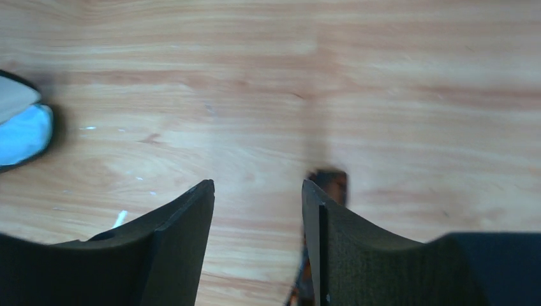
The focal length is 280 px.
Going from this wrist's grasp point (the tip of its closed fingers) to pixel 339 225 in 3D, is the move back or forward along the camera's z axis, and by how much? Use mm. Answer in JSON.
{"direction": "back", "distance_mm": 64}

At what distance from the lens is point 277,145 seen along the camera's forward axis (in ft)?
0.85

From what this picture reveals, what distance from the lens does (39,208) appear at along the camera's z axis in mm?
313

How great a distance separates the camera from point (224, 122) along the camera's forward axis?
268mm

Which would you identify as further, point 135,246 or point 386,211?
point 386,211

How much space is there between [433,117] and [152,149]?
267 mm

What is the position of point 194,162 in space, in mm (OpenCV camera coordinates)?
(-73, 11, 275)

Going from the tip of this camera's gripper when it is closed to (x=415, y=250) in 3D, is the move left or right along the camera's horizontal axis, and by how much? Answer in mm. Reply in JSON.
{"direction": "right", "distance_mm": 28}

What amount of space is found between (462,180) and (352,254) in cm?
22.2

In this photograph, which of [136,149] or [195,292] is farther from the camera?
[136,149]

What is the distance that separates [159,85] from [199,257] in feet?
0.69

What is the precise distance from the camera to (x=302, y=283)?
25.3cm

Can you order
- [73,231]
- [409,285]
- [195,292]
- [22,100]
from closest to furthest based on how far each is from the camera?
[409,285], [195,292], [22,100], [73,231]

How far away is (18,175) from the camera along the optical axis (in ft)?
1.04

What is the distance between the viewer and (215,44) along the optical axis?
0.27m

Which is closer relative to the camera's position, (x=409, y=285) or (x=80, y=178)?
(x=409, y=285)

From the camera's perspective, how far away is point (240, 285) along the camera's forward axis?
27.1cm

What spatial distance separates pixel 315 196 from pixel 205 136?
179mm

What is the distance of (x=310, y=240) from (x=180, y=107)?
20.5 cm

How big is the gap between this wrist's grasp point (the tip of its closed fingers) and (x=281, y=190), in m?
0.11

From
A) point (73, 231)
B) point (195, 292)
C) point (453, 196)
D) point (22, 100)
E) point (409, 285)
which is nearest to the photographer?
point (409, 285)

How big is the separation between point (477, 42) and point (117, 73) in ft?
1.11

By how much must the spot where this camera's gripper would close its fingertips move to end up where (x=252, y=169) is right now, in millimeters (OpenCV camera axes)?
(-8, -2, 115)

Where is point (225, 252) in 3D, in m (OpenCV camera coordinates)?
(-0.042, 0.101, 0.273)

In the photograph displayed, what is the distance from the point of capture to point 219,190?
0.890 feet

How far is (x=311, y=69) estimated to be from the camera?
25.0 centimetres

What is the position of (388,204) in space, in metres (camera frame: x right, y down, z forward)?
(0.107, 0.047, 0.242)
